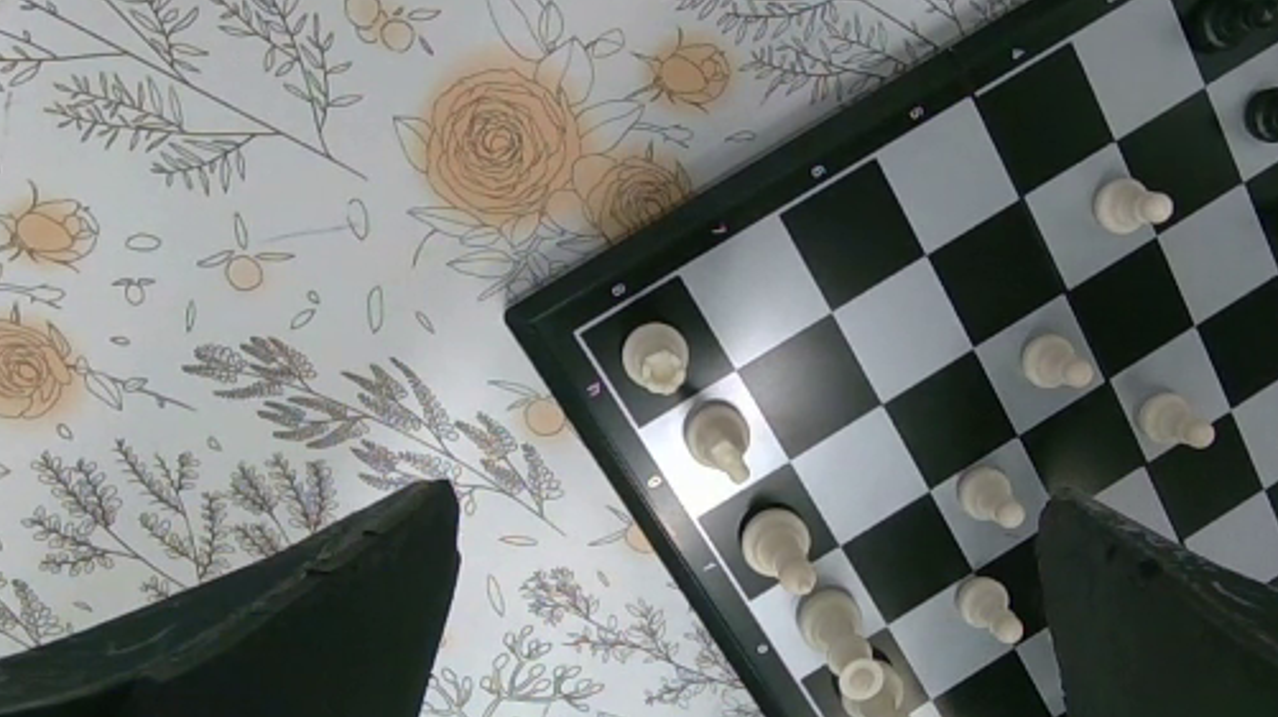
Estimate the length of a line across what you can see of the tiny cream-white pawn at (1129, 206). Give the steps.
Physical size ≈ 2.2 cm
Endpoints: (1093, 206), (1172, 206)
Apparent size = 1172 − 1093 = 79 px
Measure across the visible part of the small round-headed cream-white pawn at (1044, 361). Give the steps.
Physical size ≈ 1.9 cm
Endpoints: (1021, 361), (1087, 361)
Apparent size = 1087 − 1021 = 66 px
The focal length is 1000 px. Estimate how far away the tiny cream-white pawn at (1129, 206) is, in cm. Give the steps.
Distance from the camera = focal length × physical size / apparent size = 1000 × 2.2 / 79 = 27.8 cm
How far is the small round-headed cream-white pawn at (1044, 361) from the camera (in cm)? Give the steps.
Distance from the camera = focal length × physical size / apparent size = 1000 × 1.9 / 66 = 28.8 cm
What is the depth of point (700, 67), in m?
0.275
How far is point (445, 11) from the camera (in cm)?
26.0
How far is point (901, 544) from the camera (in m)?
0.300
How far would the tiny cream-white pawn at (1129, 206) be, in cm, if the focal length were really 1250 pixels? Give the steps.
Distance from the camera = focal length × physical size / apparent size = 1250 × 2.2 / 79 = 34.8 cm
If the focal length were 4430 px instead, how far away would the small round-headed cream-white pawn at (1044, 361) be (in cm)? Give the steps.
Distance from the camera = focal length × physical size / apparent size = 4430 × 1.9 / 66 = 127.5 cm
